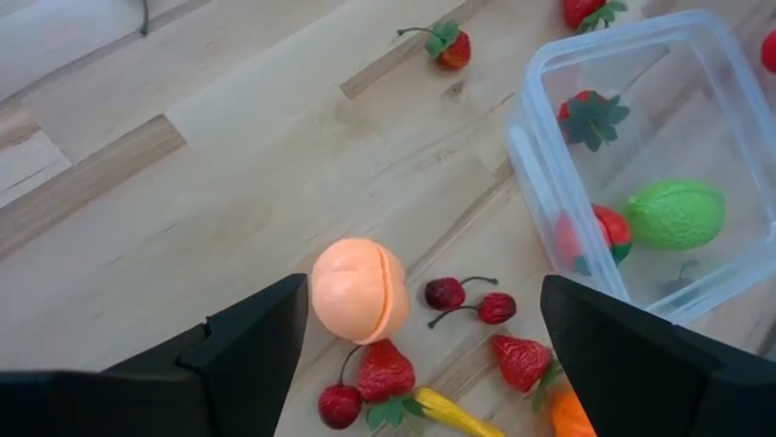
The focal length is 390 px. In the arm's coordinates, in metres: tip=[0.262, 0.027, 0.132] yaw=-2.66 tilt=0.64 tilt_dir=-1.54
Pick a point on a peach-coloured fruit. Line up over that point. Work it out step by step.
Peach-coloured fruit: pixel (358, 289)
Spot straight below the gripper: (357, 300)
Gap right in the image ≈ 0.000 m
Gap up in the image ≈ 0.004 m
Image right, in the arm's axes = (cos(yaw), sin(yaw)) = (cos(-2.66), sin(-2.66)) = (-0.886, -0.463)
Image up, in the arm's axes = (-sin(yaw), cos(yaw)) = (0.463, -0.886)
Move = gap right · image right + gap up · image up = 0.000 · (-0.886, -0.463) + 0.004 · (0.463, -0.886) = (0.002, -0.004) m
New position = tip + move = (0.262, 0.027) + (0.002, -0.004) = (0.264, 0.023) m
Length of the move = √(0.002² + (-0.004)²) = 0.004 m
Already lined up (within 0.02 m)? 0.004 < 0.02, so yes
